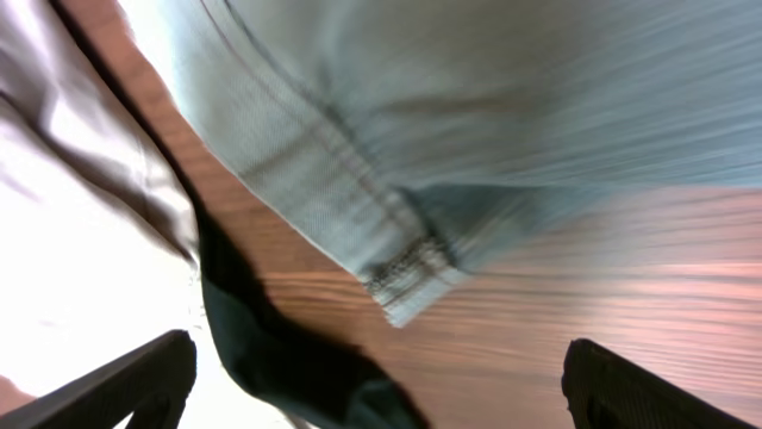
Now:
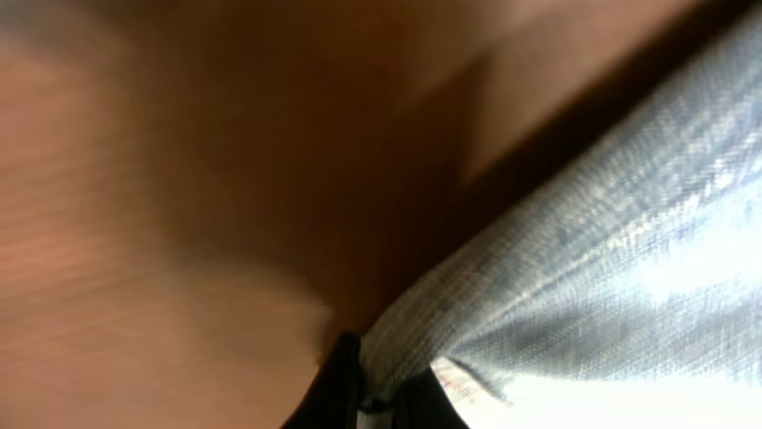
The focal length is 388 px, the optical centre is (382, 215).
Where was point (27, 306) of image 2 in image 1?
[542, 374]
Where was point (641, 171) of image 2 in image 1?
out of view
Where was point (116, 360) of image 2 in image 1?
[562, 405]
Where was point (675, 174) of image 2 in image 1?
out of view
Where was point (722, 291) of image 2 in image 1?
out of view
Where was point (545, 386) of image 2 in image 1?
out of view
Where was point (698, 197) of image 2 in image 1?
out of view
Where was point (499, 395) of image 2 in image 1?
out of view
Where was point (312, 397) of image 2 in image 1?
on the gripper
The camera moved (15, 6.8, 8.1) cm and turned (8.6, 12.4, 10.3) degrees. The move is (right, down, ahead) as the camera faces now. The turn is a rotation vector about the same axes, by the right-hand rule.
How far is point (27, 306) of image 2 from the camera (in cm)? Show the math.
Same point in image 1: (542, 374)
Lens distortion: small
Without the rotation = (542, 374) rotated by (-8.6, -12.4, -10.3) degrees = (488, 408)
Parallax in x = 488 - 27 = 461 px
Pixels from centre = 488 - 382 = 106 px
Depth = (focal length · move right - pixels from centre · move ahead) / parallax = (388 · 15 - 106 · 8.1) / 461 = (5820 - 858.6) / 461 = 4961.4 / 461 = 10.8 cm
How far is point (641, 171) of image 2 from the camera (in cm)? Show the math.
Same point in image 1: out of view, so can't triangulate
Depth ≈ 8.7 cm
